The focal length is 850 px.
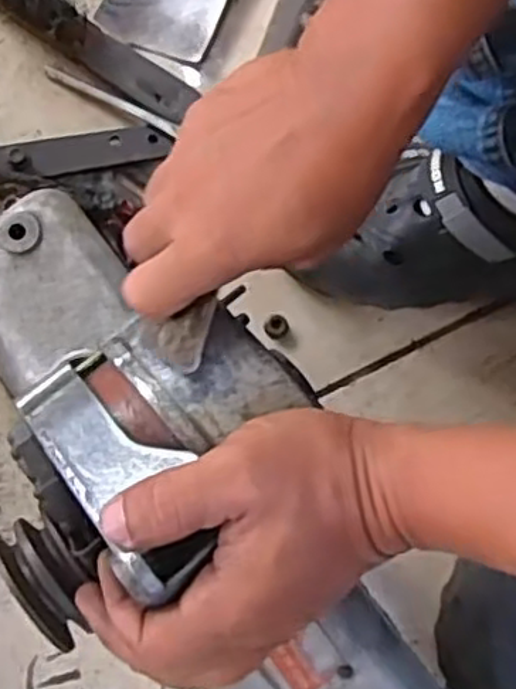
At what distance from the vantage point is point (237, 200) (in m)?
0.324

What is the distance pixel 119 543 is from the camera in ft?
1.060

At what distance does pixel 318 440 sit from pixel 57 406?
0.124m

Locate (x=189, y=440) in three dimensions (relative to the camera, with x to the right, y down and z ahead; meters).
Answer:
(-0.030, 0.038, 0.357)

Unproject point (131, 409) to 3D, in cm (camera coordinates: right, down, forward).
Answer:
(-5.6, 2.7, 37.1)

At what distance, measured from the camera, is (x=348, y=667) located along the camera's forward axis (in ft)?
1.639

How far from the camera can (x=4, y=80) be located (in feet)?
2.007

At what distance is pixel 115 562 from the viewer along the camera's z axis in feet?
1.068

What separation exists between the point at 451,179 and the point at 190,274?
0.749 ft

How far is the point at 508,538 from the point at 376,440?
5.9cm

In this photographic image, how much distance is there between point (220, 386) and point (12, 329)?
196 millimetres

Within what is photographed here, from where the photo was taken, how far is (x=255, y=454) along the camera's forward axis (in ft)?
1.029

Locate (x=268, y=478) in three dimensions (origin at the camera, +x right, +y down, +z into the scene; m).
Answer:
(0.002, 0.046, 0.311)

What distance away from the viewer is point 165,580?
327 millimetres

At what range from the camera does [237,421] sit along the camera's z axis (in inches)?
14.49

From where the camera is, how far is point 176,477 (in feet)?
1.032

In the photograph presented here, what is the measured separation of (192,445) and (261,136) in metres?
0.129
